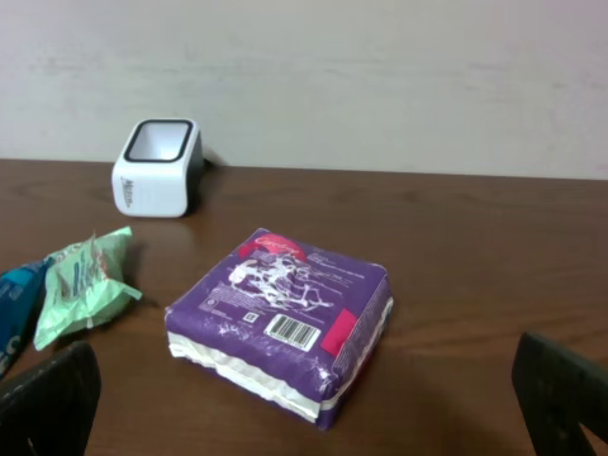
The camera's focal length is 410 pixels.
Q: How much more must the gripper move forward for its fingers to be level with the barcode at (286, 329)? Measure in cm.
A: The barcode at (286, 329): 13.2 centimeters.
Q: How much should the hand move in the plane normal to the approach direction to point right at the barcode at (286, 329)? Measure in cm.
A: You'd move 0.8 centimeters left and 9.2 centimeters down.
